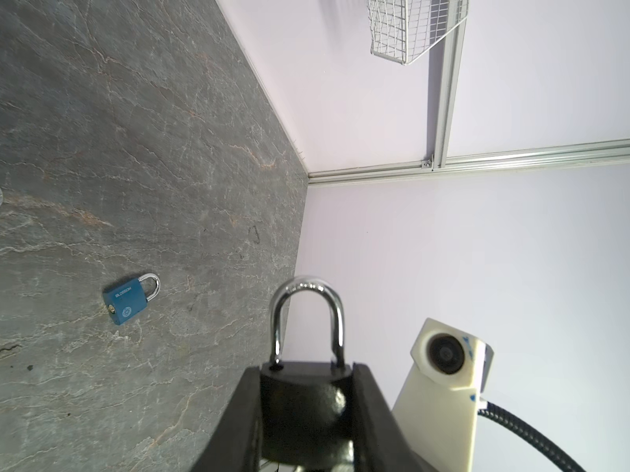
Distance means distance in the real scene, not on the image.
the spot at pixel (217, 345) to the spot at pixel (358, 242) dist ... 482 mm
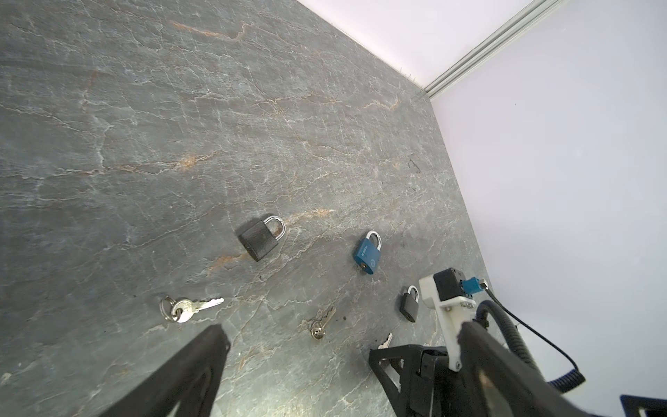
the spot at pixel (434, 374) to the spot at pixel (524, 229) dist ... 572 mm
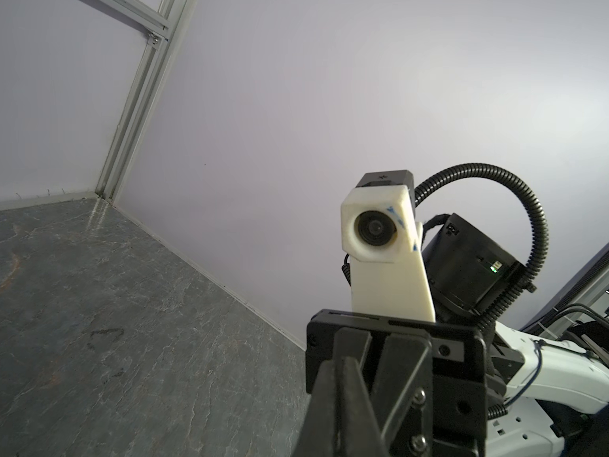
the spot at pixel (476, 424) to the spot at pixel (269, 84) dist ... 627 mm
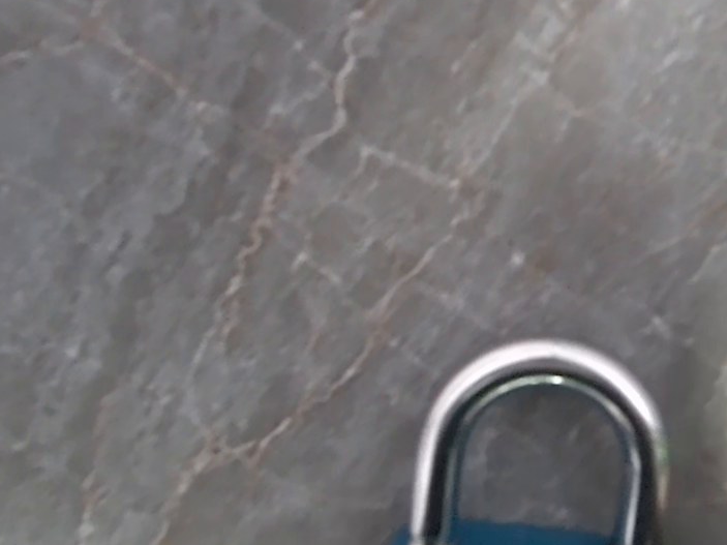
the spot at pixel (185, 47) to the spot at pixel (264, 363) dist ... 39 mm
